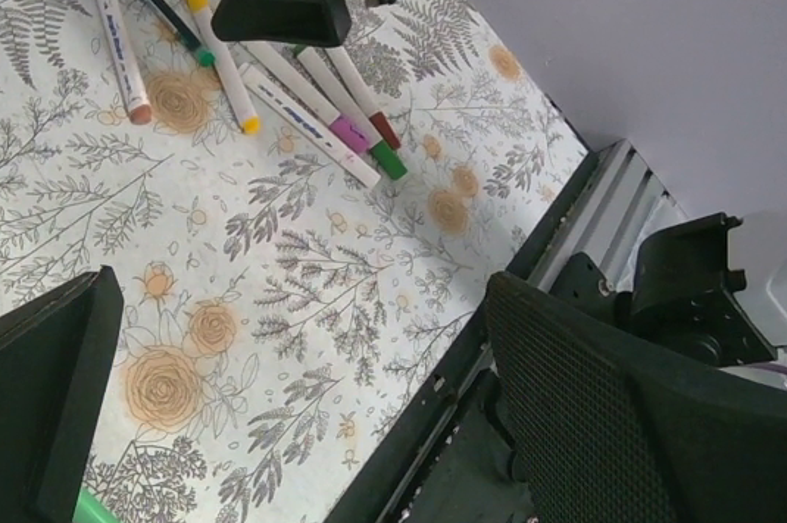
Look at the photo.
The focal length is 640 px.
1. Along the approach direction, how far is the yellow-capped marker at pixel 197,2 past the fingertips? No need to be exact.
0.29 meters.
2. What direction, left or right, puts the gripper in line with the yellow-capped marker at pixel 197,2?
Left.
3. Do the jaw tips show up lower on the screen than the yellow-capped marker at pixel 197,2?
Yes.
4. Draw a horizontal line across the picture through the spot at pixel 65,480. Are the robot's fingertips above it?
Yes.
